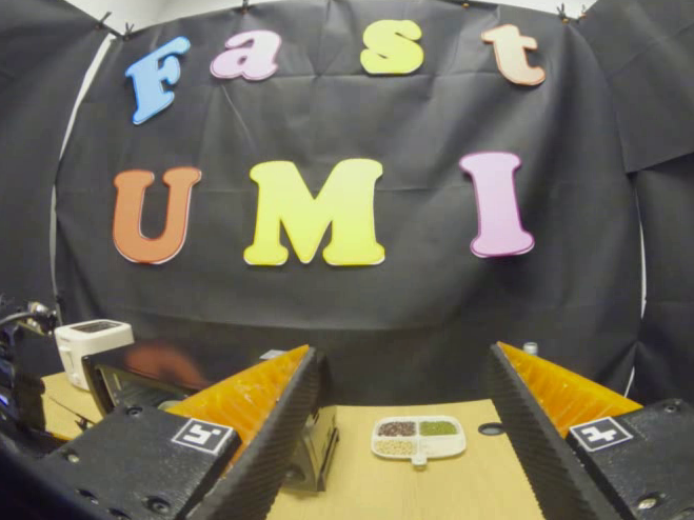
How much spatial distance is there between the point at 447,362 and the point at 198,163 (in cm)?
87.0

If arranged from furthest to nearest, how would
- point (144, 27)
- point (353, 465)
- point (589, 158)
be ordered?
point (144, 27) → point (589, 158) → point (353, 465)

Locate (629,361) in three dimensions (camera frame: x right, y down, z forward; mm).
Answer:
(802, 385, 697)

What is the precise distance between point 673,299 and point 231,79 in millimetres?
1423

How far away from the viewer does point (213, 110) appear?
0.83m

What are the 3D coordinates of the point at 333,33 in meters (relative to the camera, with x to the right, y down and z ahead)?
(-0.070, -0.766, 0.807)

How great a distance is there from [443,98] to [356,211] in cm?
42.2

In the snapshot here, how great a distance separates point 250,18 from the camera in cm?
82.1

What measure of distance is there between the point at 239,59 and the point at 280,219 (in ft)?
1.92

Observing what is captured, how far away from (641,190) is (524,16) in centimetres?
78.5

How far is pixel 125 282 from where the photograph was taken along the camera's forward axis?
82.6 centimetres

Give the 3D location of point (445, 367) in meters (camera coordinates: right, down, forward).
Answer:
(0.231, 0.307, 0.768)

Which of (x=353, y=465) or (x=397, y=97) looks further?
(x=397, y=97)

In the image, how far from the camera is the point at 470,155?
0.77m

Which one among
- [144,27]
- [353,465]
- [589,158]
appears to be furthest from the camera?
[144,27]

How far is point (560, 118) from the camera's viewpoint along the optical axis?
72.8 cm

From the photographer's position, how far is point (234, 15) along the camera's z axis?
2.641 ft

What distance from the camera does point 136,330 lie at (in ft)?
2.73

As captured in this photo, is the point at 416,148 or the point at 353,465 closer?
the point at 353,465

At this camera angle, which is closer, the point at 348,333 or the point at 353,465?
the point at 353,465

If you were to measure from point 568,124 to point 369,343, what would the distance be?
86.9 centimetres

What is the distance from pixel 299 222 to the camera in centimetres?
82.3

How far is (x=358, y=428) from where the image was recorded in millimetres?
592
